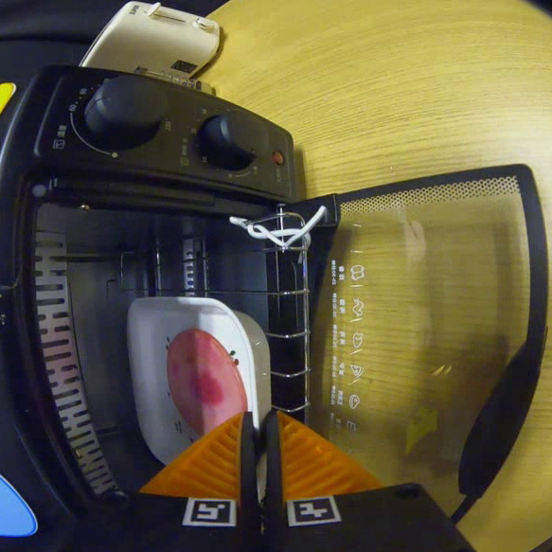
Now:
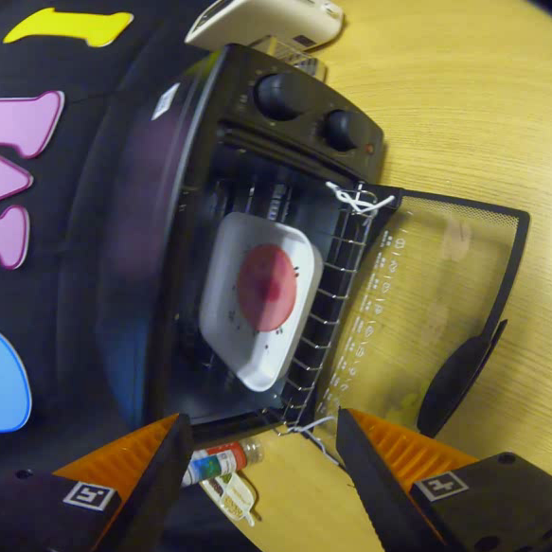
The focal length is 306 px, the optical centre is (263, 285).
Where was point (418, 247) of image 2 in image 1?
[383, 267]
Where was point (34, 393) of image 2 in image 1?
[31, 505]
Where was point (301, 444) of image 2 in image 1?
hidden
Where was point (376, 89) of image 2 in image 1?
[265, 93]
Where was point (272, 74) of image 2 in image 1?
[98, 87]
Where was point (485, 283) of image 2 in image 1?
[490, 284]
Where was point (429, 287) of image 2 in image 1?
[419, 314]
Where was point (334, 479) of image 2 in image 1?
out of view
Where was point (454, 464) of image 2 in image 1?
on the gripper
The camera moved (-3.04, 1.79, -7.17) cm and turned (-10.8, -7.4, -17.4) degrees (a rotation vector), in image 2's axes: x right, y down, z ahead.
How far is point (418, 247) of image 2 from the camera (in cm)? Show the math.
Match in image 1: (383, 267)
Lens distortion: too large to triangulate
Depth ~ 23.2 cm
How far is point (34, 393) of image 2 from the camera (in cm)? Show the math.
Match in image 1: (31, 505)
Lens distortion: too large to triangulate
Depth ~ 45.6 cm
